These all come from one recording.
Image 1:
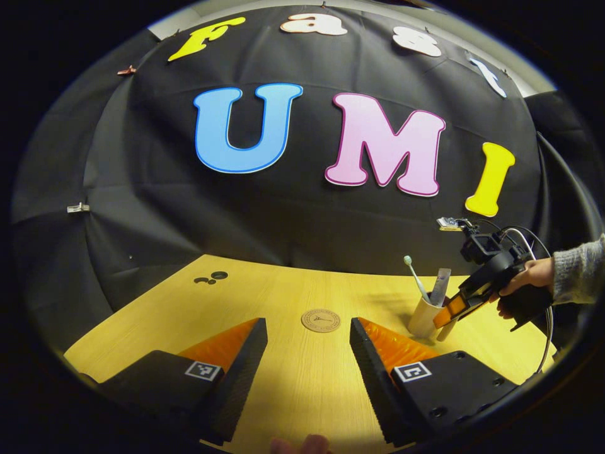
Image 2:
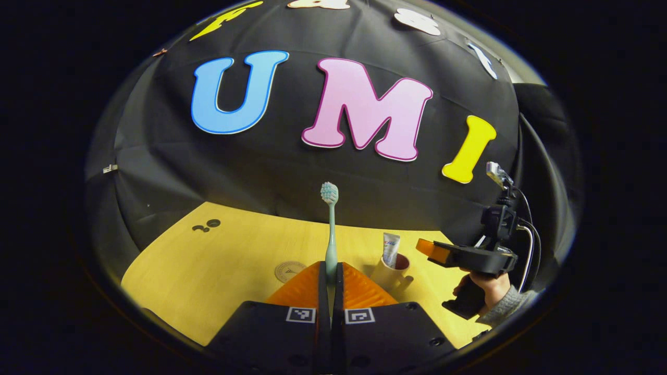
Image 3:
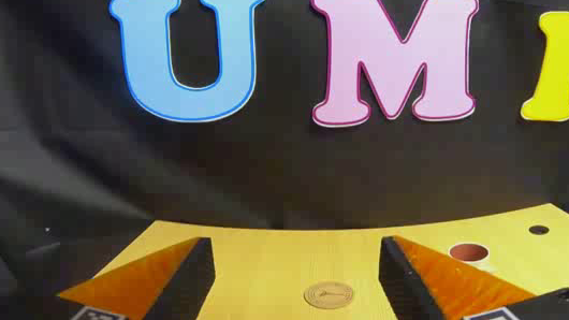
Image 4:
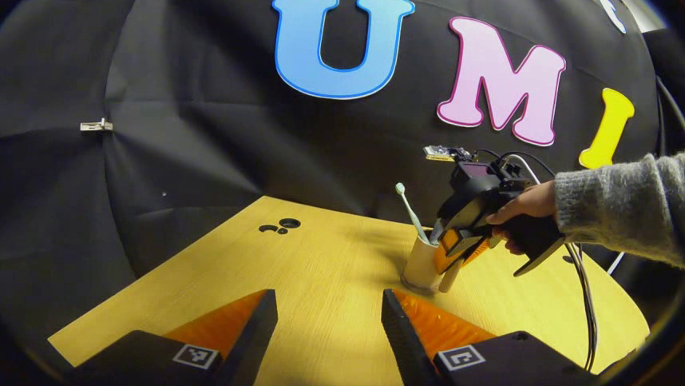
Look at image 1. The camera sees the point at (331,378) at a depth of 24.1 cm.
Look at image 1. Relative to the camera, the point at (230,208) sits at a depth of 60.9 cm.
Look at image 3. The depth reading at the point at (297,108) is 68.8 cm.
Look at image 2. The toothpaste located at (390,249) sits 34.5 cm from the camera.
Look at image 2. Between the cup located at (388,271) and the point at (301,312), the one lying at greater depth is the cup located at (388,271).
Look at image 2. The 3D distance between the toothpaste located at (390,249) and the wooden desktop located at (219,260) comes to 44.8 cm.
